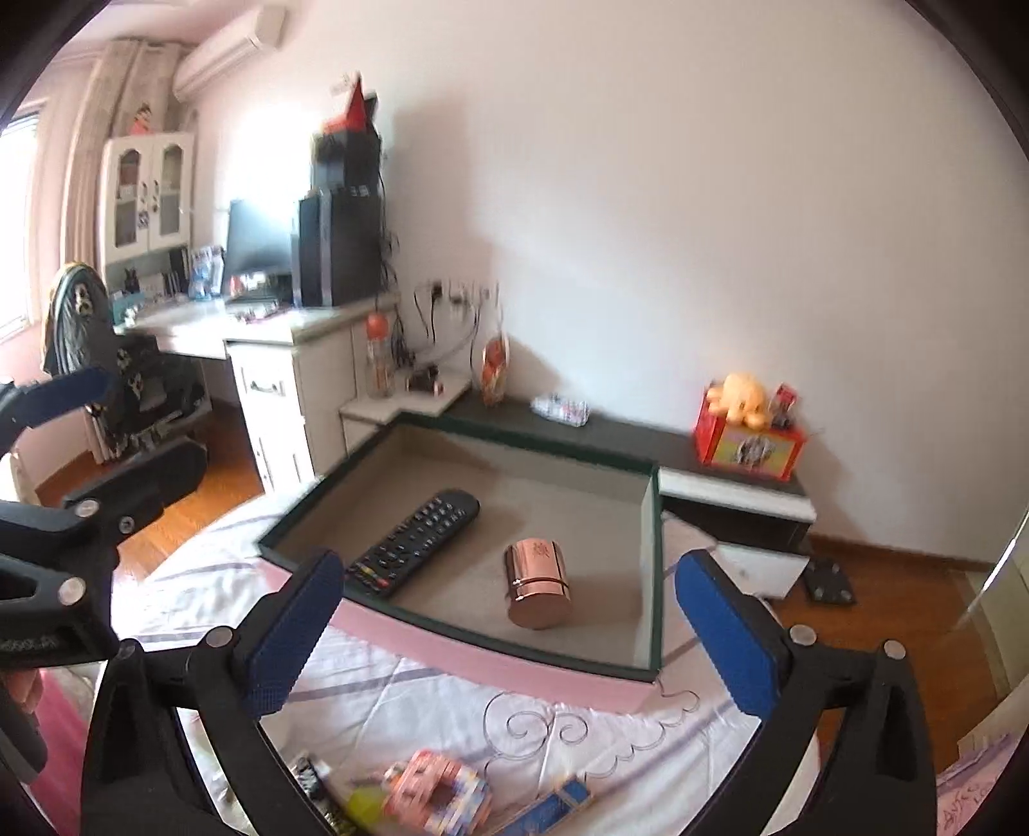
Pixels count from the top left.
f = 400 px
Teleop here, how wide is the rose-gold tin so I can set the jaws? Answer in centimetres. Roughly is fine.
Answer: 4
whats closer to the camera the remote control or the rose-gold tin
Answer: rose-gold tin
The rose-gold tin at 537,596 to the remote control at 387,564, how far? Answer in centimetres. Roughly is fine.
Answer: 12
